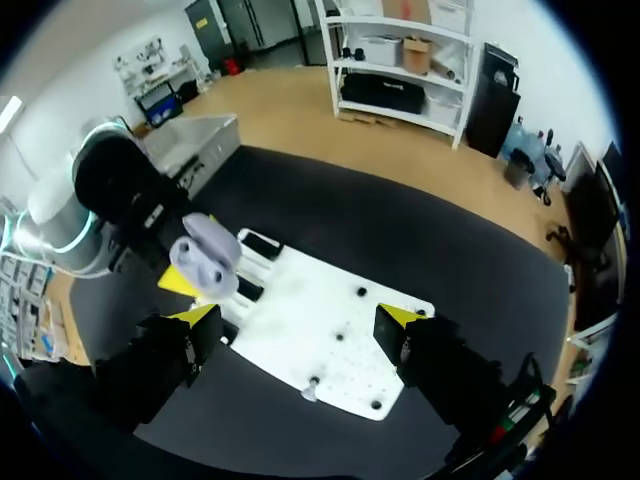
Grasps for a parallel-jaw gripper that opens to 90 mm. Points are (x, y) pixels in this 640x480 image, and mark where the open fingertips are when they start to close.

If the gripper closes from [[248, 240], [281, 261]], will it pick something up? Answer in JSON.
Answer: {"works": false, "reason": "blocked"}

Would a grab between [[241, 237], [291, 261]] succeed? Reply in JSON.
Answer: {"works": false, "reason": "blocked"}

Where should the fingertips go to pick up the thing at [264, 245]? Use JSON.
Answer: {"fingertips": [[261, 270], [266, 232]]}

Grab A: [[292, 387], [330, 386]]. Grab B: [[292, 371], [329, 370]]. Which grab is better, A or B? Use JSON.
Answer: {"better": "A", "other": "slips"}

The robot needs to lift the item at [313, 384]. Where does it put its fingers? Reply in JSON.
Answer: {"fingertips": [[296, 385], [327, 389]]}

